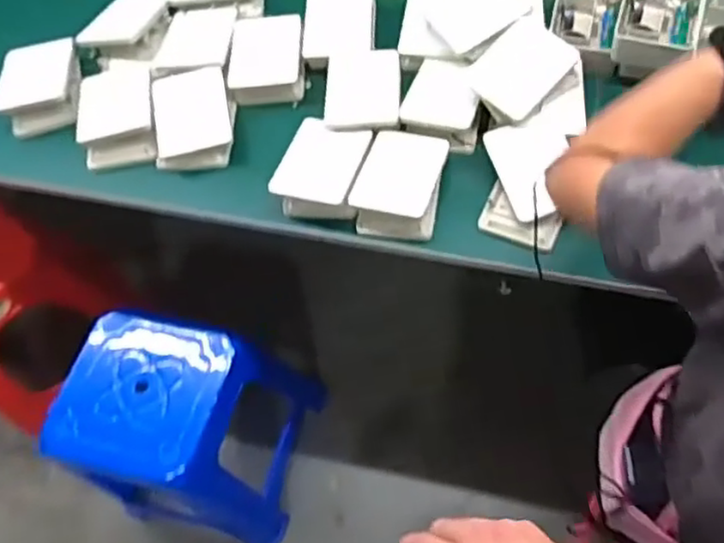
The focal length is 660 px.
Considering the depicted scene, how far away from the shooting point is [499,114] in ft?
2.82

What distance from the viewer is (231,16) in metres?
1.04

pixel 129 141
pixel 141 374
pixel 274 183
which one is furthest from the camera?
pixel 141 374

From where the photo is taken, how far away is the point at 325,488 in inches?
57.70

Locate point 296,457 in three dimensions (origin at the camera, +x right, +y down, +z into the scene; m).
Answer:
(-0.137, 0.408, 1.489)

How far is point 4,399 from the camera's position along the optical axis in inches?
52.53

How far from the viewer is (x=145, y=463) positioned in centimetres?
114.3

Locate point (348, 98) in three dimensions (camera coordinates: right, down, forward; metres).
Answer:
(-0.015, -0.238, 0.911)

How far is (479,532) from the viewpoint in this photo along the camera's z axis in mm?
446

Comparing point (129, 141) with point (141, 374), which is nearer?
point (129, 141)

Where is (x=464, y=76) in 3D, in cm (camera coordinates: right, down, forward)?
(14.2, -26.7, 88.6)

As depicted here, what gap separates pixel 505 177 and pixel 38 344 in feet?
4.01

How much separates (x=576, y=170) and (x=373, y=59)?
0.43m

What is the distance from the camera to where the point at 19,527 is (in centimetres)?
148.3

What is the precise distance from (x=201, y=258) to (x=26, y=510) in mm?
639

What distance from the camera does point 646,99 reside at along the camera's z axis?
1.938 feet

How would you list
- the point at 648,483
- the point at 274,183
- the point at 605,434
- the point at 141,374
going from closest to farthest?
the point at 648,483 → the point at 605,434 → the point at 274,183 → the point at 141,374

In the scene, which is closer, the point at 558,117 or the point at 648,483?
the point at 648,483

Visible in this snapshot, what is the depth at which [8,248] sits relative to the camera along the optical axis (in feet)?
5.08

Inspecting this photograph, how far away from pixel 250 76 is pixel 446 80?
28.3 cm

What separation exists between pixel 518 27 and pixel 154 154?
53.7cm

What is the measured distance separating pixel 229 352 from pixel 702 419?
0.81 m

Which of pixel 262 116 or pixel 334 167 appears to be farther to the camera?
pixel 262 116
